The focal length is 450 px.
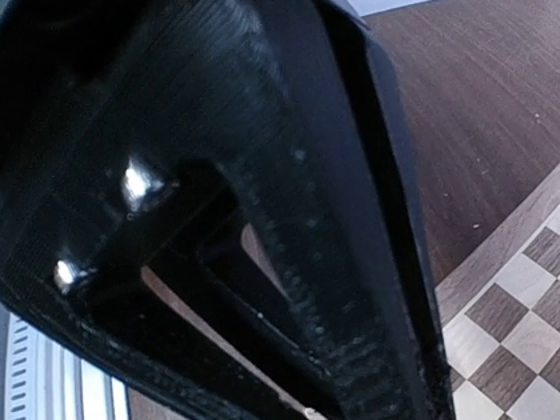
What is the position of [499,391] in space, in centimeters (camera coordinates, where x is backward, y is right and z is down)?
(-21.7, 12.1, 10.1)

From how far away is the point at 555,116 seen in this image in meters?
0.370

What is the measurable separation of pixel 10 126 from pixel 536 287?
28.5 cm

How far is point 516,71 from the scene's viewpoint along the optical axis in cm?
42.5

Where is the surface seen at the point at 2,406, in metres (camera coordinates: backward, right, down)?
(-0.317, -0.246, 0.162)

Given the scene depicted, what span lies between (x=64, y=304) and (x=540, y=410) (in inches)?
9.60

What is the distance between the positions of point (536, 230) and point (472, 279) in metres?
0.062

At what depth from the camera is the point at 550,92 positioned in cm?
39.3

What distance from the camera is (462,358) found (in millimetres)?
237

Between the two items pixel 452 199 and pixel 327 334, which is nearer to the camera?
pixel 327 334

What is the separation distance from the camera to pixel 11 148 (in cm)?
5.6

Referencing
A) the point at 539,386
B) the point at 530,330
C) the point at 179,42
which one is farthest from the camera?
the point at 530,330

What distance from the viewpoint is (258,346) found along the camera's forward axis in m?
0.087

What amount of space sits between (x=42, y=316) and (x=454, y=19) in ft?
1.918

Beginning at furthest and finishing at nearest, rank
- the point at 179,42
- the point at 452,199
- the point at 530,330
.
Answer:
1. the point at 452,199
2. the point at 530,330
3. the point at 179,42

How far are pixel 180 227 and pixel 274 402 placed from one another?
30 millimetres

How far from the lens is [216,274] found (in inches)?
3.60

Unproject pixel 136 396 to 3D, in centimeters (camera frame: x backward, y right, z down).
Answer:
(-30.0, -10.7, 13.3)

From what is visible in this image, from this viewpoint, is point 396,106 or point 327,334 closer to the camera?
point 327,334

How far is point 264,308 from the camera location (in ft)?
0.294

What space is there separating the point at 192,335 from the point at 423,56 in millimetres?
480

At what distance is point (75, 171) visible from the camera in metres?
0.051

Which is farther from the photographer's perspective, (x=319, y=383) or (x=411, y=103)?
(x=411, y=103)
